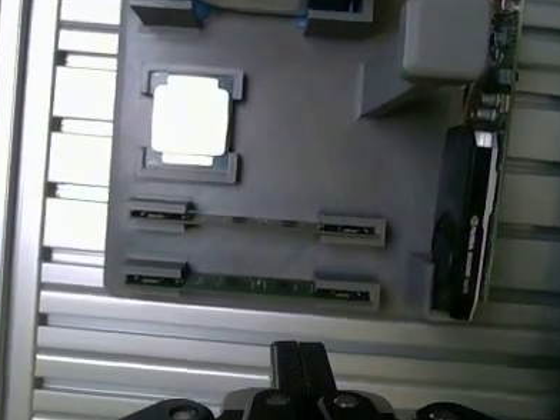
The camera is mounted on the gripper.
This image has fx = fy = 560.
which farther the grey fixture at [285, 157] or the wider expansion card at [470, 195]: grey fixture
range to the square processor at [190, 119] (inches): 12
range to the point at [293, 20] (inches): 13
